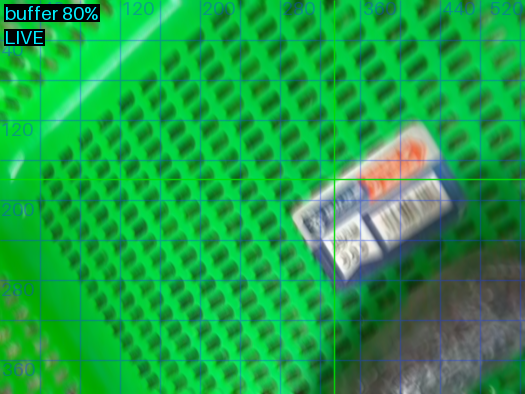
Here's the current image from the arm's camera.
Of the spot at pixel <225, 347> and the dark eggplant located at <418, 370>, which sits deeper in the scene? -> The spot at pixel <225, 347>.
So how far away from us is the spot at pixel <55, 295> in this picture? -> About 9.1in.
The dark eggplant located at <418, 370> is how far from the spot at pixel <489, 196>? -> About 2.5in.
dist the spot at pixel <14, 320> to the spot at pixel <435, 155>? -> About 6.8in.
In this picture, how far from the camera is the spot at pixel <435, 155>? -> About 7.5in.
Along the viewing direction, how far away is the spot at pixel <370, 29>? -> About 7.6in.
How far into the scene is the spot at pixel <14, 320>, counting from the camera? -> About 8.5in.
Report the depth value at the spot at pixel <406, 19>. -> About 7.5in.
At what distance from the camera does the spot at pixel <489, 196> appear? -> About 7.5in.
